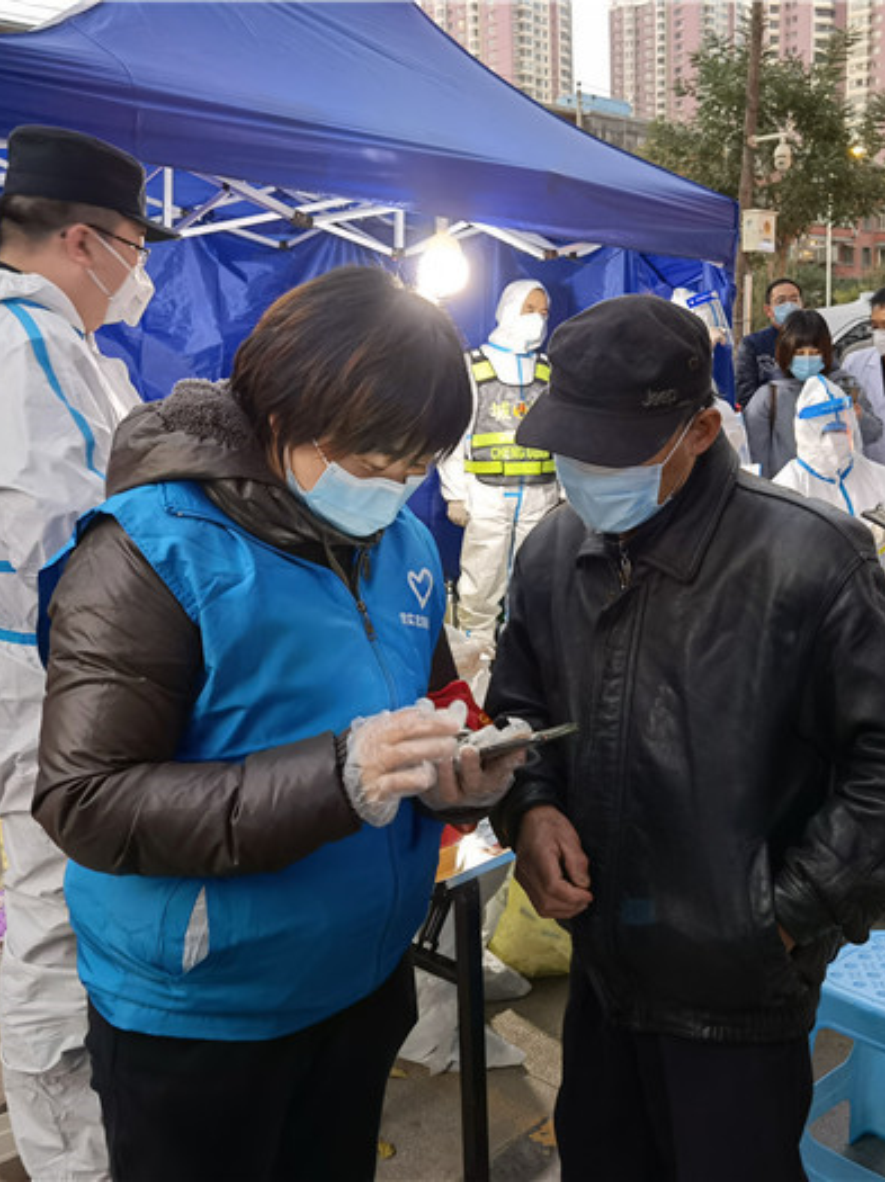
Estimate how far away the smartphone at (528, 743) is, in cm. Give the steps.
Edge pixels: (467, 745), (577, 728)
Real size parallel to the image plane ≈ 10.4 cm
Apparent size = √((577 - 467)² + (745 - 728)²) = 111 px
Focal length ≈ 1230 px
Distance from the camera = focal length · real size / apparent size = 1230 · 10.4 / 111 = 115.2 cm
